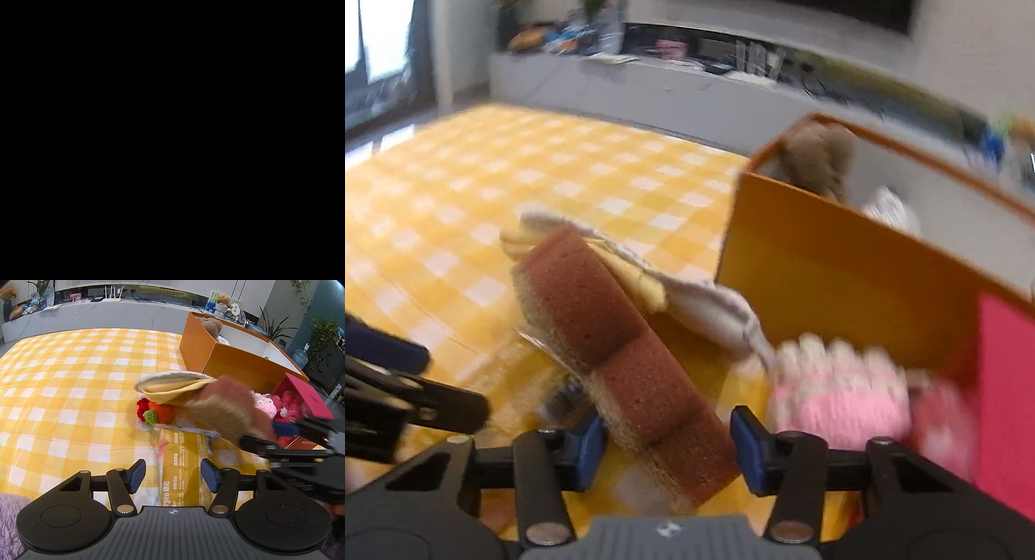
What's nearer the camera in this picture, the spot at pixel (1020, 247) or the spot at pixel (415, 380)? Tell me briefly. The spot at pixel (415, 380).
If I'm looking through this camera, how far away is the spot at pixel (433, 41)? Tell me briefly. Close to 1964 mm.
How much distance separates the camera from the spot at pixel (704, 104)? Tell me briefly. Depth: 1711 mm.
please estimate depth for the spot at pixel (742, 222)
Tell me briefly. 244 mm, roughly.
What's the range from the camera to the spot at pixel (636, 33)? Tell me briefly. Estimated at 1933 mm.
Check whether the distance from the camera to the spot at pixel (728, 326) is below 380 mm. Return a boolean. true
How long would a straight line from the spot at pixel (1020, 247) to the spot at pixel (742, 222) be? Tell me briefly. Just about 318 mm.
